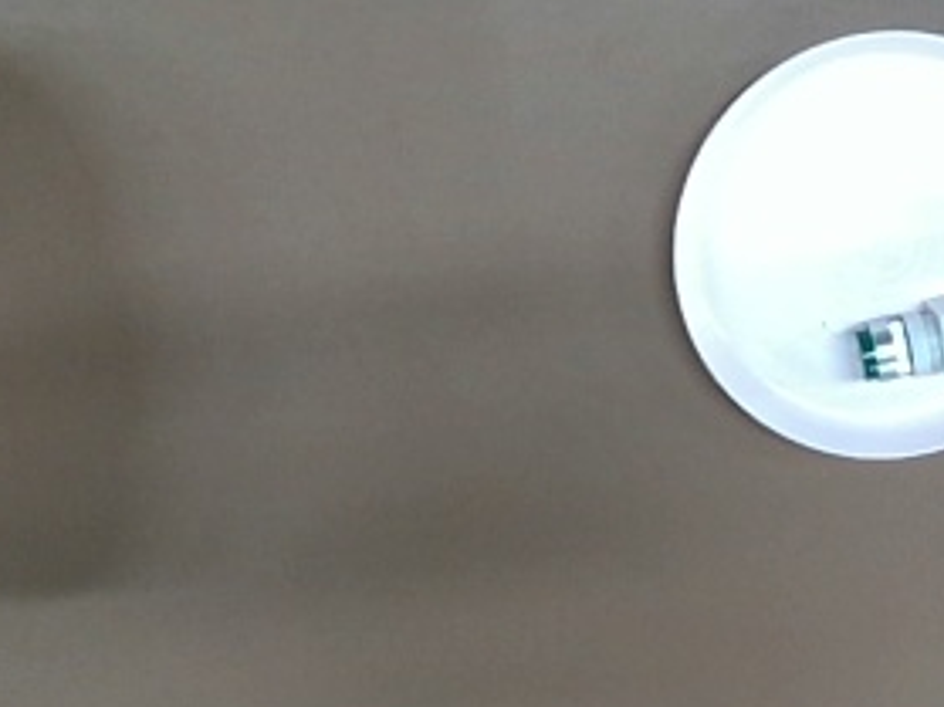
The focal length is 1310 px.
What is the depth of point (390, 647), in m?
0.631
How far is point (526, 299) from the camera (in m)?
0.587
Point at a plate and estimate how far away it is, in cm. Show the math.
Pixel: (888, 174)
Opposite edges: (888, 32), (888, 458)
Apparent size = 458 - 32 = 426 px
Real size ≈ 18.5 cm
Distance from the camera = focal length * real size / apparent size = 1310 * 18.5 / 426 = 56.9 cm
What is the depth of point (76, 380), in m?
0.595
